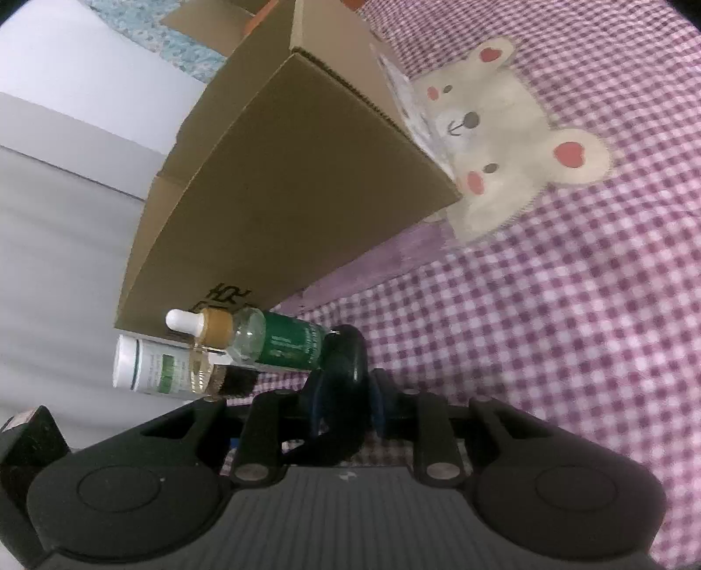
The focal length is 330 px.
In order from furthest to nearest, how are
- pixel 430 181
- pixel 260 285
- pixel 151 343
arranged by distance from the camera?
pixel 151 343, pixel 260 285, pixel 430 181

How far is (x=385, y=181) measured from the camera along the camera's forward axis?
0.137 metres

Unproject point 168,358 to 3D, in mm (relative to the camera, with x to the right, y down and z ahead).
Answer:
(-158, 52, 250)

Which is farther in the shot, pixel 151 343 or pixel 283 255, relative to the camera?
pixel 151 343

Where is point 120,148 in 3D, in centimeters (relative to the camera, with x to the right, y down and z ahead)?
(-73.1, -47.9, 77.0)

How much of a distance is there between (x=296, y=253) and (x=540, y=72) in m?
0.180

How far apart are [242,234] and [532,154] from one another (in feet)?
0.495

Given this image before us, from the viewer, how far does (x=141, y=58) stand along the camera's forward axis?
0.817 m

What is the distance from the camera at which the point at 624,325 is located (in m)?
0.087

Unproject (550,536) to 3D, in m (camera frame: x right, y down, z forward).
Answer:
(0.032, 0.037, 0.034)

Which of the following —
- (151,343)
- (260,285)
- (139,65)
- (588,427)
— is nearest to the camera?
(588,427)

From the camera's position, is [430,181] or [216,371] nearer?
[430,181]

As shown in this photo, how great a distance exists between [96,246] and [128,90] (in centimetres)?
56.6

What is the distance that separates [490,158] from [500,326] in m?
0.085

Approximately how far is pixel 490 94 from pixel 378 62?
2.66 inches

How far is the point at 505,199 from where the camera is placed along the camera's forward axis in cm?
13.4

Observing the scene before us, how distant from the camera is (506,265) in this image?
128 mm

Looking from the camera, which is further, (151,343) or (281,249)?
(151,343)

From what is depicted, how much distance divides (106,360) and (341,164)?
110.6 centimetres

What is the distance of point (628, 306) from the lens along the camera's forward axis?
8.7 cm

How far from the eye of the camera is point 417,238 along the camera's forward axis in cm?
16.5

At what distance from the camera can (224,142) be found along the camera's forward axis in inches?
4.21

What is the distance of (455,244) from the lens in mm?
149
